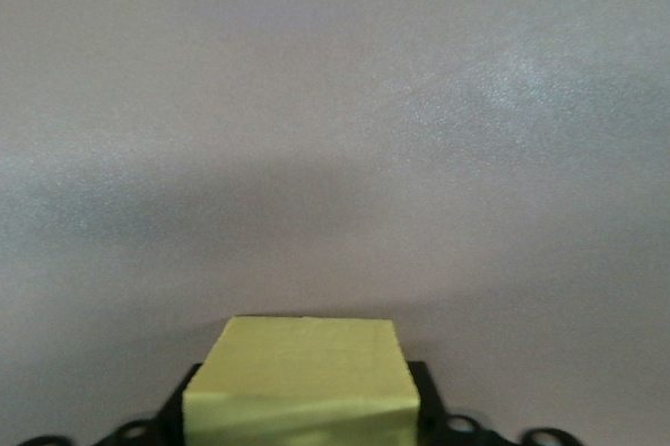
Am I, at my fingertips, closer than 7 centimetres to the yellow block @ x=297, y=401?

yes

